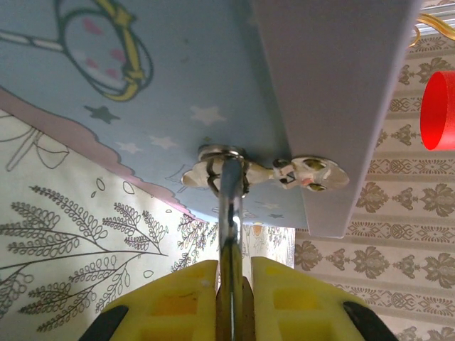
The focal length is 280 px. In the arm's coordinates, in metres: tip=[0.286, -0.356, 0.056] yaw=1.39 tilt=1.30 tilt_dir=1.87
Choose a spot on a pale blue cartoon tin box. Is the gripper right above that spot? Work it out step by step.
Pale blue cartoon tin box: pixel (163, 78)
Spot straight below the gripper: (139, 262)
Gap right in the picture ≈ -0.048 m (as if seen from straight overhead; perspective puts the point's pixel right of the landing spot)
Gap up in the picture ≈ 0.050 m
Picture right, in the arm's axes = (cos(yaw), sin(yaw)) = (cos(1.39), sin(1.39)) = (0.180, 0.984)
Picture up, in the arm's axes = (-sin(yaw), cos(yaw)) = (-0.984, 0.180)
Move = gap right × picture right + gap up × picture up = -0.048 × (0.180, 0.984) + 0.050 × (-0.984, 0.180) = (-0.058, -0.038) m
New position = tip + move = (0.286, -0.356) + (-0.058, -0.038) = (0.228, -0.394) m
Distance to move = √((-0.058)² + (-0.038)²) = 0.069 m
Lined up (within 0.02 m)? 0.069 ≥ 0.02, so no
